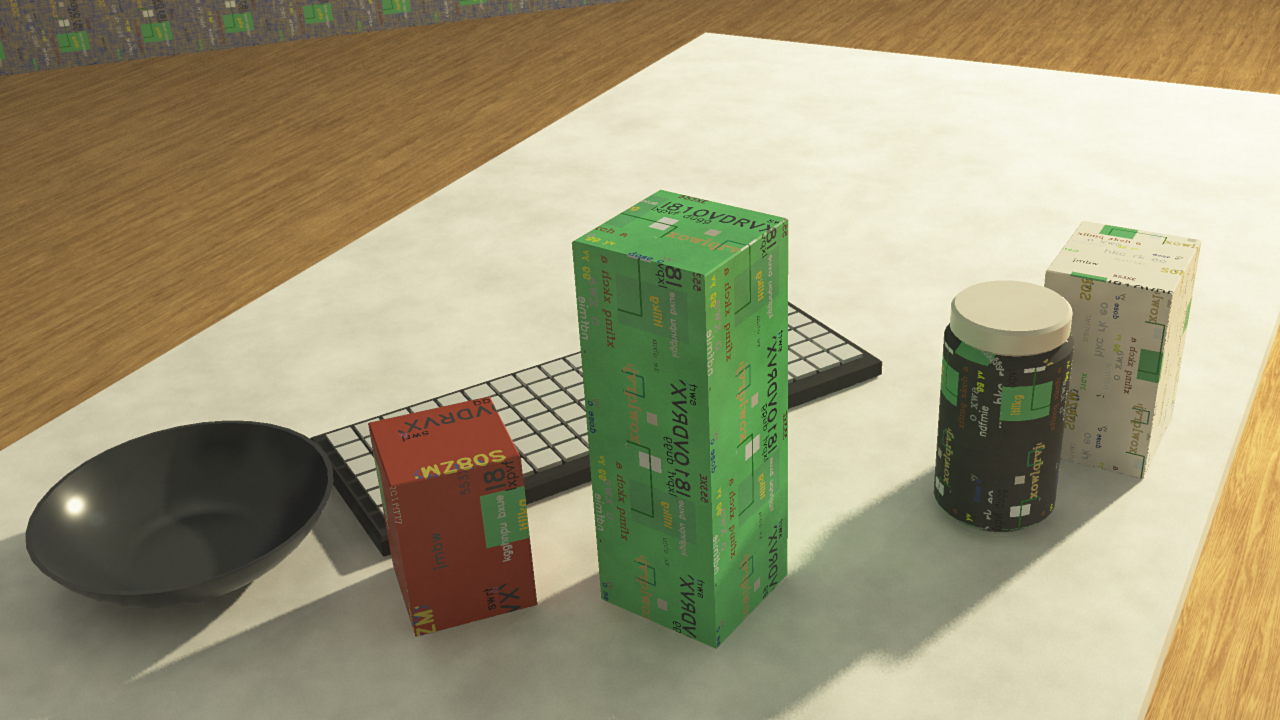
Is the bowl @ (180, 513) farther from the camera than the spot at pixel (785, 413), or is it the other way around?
The bowl @ (180, 513).
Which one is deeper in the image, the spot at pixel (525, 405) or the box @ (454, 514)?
The spot at pixel (525, 405).
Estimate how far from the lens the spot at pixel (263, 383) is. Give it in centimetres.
About 96.4 cm.
